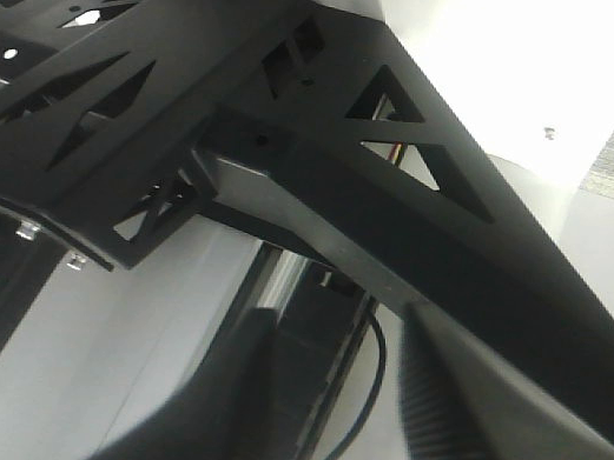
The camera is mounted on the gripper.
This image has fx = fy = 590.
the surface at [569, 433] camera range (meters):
0.076
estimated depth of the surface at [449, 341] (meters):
0.100
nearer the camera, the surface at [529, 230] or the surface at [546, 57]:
surface at [529, 230]
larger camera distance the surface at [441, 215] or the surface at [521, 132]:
surface at [521, 132]
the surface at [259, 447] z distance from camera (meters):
0.103
